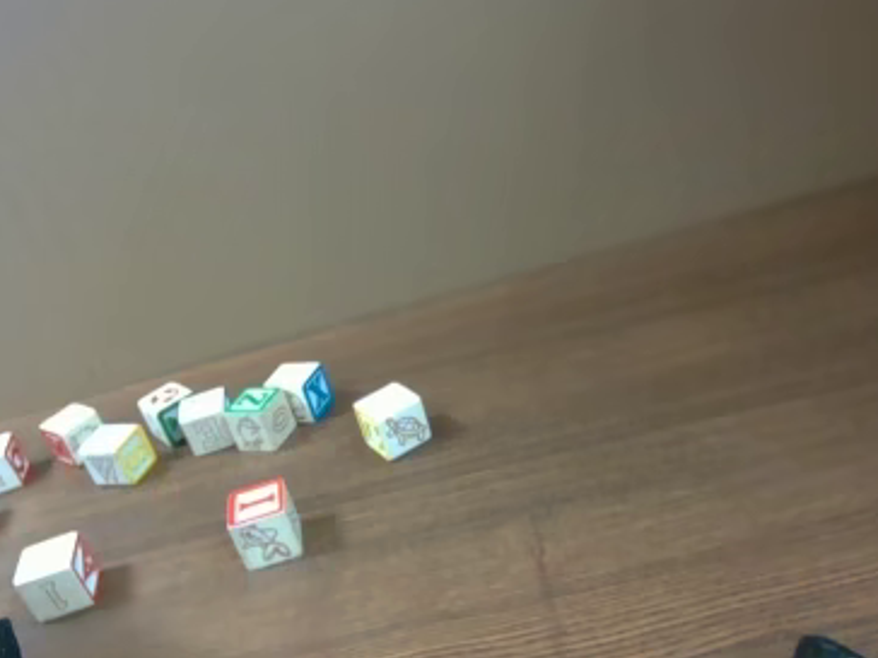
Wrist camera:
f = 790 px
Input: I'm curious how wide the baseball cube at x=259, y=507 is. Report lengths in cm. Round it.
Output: 3cm
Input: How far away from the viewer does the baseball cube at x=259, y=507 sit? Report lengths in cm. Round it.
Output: 39cm
